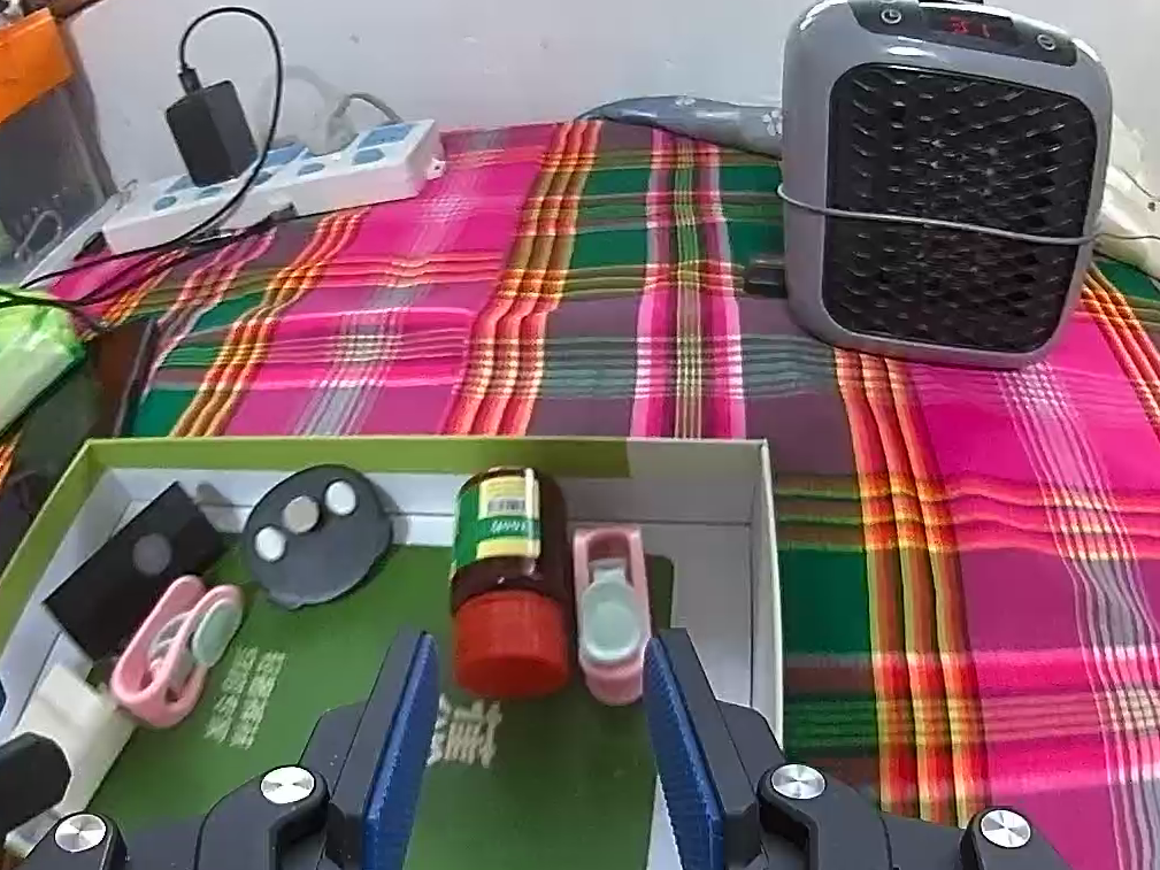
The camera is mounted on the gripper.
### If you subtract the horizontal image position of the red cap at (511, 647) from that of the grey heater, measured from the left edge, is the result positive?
yes

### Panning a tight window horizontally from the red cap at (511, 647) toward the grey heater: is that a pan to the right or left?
right

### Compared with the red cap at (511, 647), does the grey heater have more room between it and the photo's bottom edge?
yes

